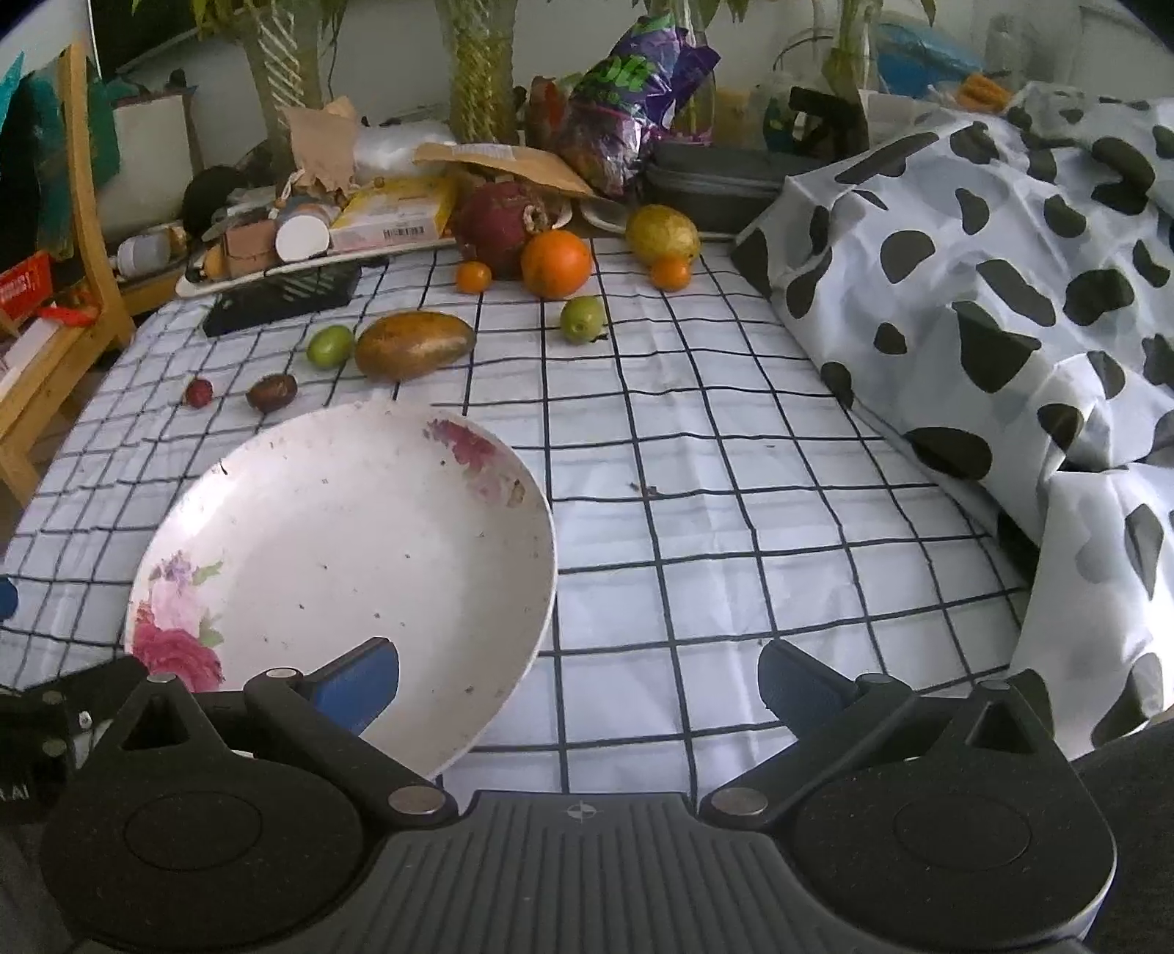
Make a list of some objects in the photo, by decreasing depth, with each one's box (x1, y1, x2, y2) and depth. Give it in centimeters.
yellow box: [330, 176, 458, 252], 44.6 cm
purple snack bag: [555, 13, 720, 199], 42.6 cm
orange fruit: [650, 256, 692, 292], 38.9 cm
orange fruit: [456, 261, 492, 294], 38.8 cm
orange fruit: [522, 230, 593, 299], 36.2 cm
green lime: [560, 296, 607, 344], 33.9 cm
green lime: [307, 325, 354, 370], 33.4 cm
small red berry: [183, 377, 214, 409], 31.9 cm
brown yellow mango: [354, 311, 475, 382], 30.8 cm
white floral plate: [125, 396, 556, 777], 24.9 cm

